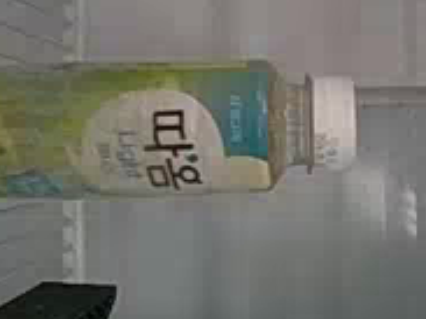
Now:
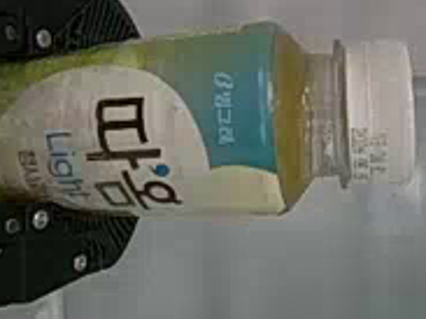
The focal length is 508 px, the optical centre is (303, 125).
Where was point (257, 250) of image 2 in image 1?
[250, 229]
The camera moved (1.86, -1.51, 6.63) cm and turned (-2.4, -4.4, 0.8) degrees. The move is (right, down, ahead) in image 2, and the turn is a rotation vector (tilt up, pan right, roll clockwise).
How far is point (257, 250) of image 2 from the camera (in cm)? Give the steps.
Match in image 1: (250, 229)
Lens distortion: small
Corrected for the turn = (250, 229) rotated by (2.4, 4.4, -0.8) degrees = (291, 207)
Disparity in y = 207 - 250 = -43 px
Pixels from centre = 207 - 125 = 82 px
Depth = (focal length · move down - pixels from centre · move ahead) / disparity = (508 · (-1.51) - 82 · 6.63) / (-43) = (-767.08 - 543.66) / (-43) = -1310.74 / (-43) = 30.5 cm
